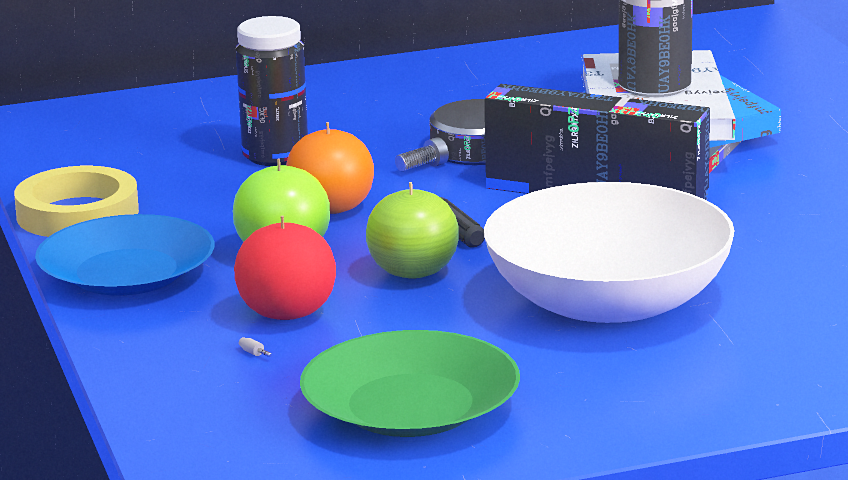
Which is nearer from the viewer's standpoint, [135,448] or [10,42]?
[135,448]

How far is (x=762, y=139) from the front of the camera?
2.385 metres

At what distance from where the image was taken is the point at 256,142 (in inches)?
92.37

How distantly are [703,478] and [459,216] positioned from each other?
430 mm

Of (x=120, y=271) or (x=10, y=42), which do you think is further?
(x=10, y=42)

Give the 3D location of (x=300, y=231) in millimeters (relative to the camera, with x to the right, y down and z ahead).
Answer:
(-97, -7, 2037)

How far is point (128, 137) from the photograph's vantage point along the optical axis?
243.4cm

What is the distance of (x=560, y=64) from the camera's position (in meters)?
2.586

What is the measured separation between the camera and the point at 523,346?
2002mm

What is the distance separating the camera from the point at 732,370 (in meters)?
1.955

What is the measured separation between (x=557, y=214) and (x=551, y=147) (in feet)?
0.436

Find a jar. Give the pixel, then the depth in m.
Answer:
(271, 88), 2.321 m

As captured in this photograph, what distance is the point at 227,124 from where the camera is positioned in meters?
2.458

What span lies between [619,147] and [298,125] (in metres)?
0.306

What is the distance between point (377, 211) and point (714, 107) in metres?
0.369

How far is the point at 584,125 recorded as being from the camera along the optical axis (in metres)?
2.234

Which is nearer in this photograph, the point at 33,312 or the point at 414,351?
the point at 414,351

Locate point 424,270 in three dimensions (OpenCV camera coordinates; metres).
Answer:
(0.000, 0.025, 2.099)

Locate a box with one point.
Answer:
(592, 141)
